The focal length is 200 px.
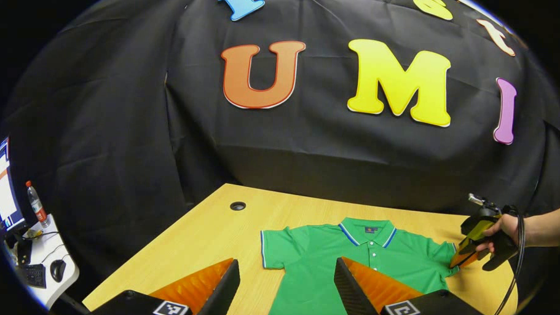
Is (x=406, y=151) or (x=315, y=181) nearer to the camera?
(x=406, y=151)

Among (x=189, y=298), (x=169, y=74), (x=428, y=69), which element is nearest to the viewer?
(x=189, y=298)

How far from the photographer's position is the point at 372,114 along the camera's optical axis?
20.75 inches

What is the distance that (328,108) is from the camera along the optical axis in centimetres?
56.7

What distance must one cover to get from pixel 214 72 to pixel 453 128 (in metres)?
0.851

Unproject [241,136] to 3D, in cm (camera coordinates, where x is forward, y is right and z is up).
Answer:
(67.3, -13.2, 8.3)

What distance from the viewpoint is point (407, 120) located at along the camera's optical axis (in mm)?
494

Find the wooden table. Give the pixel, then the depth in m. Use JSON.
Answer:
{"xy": [194, 248], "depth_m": 0.383}

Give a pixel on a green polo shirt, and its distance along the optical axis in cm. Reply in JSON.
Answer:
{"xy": [330, 291], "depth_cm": 26.9}

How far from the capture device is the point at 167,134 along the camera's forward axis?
0.698m

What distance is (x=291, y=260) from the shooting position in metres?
0.362

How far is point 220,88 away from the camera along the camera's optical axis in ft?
2.169

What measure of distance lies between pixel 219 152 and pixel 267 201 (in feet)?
0.904

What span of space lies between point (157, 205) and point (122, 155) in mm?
284

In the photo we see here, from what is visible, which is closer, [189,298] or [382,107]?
[189,298]

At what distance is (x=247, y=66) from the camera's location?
2.020ft

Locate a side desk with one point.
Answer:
(37, 260)

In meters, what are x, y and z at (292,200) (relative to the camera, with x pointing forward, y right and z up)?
(0.644, 0.041, -0.162)

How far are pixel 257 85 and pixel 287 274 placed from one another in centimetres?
62.0

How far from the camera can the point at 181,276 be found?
11.43 inches
